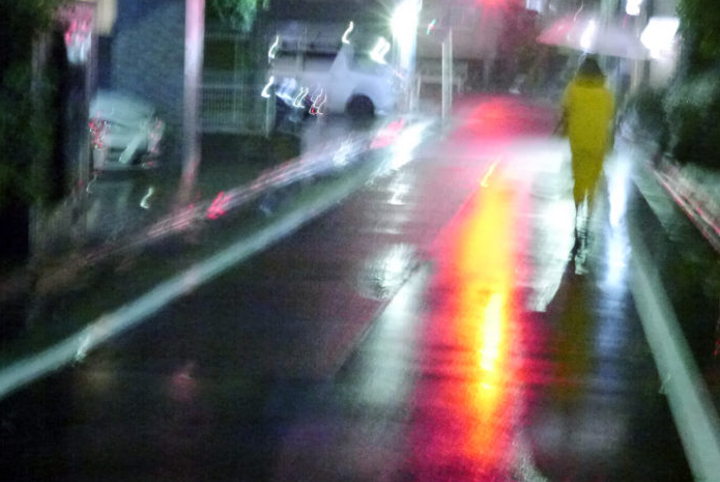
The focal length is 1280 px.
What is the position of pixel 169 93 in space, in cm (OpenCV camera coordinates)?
(-312, -241, 2098)

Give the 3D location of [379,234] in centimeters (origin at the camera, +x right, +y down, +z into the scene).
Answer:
(22, -7, 1451)

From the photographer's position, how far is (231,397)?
24.6 ft

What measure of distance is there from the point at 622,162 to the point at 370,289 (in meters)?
15.6

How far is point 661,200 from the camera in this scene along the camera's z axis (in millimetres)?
19093

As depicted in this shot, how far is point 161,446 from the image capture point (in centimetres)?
653

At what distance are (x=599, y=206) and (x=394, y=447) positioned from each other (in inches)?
467

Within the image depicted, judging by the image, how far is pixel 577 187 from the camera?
1321cm

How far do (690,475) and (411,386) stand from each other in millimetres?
2106

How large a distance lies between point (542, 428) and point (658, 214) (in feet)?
35.7

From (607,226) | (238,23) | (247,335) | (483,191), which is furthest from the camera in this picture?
(238,23)

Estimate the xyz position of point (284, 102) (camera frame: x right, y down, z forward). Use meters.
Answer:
(-1.82, -3.35, 30.86)

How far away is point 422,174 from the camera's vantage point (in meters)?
21.5

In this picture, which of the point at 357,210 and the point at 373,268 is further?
the point at 357,210

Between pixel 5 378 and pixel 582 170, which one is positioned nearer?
pixel 5 378

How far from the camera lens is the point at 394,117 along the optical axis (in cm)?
3538

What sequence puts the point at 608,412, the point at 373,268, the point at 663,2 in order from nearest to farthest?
the point at 608,412 → the point at 373,268 → the point at 663,2

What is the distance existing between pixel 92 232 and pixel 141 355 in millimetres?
5147

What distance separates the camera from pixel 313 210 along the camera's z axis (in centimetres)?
1643

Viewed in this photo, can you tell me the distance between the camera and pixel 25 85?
1068 centimetres

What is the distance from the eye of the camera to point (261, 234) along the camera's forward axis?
46.5 ft

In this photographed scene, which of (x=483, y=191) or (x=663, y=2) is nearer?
(x=483, y=191)

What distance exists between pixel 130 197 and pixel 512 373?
30.0 feet
